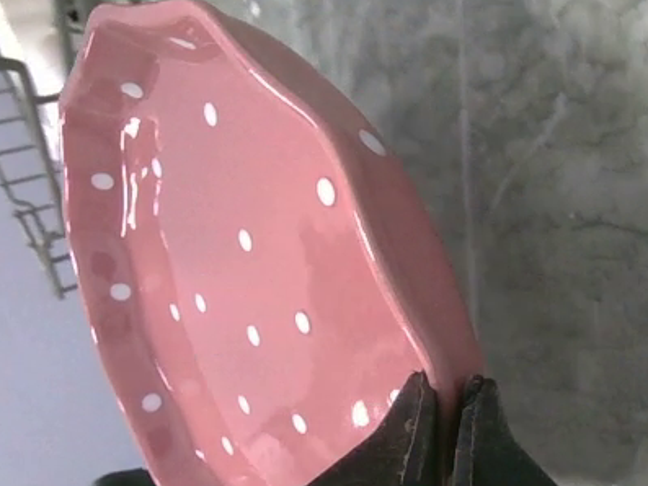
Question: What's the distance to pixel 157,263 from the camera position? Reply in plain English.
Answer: 262 mm or so.

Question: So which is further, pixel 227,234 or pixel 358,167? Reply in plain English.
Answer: Probably pixel 227,234.

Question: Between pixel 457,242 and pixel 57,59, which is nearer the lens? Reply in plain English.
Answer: pixel 457,242

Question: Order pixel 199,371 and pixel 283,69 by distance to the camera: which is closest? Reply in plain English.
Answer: Pixel 283,69 is closest.

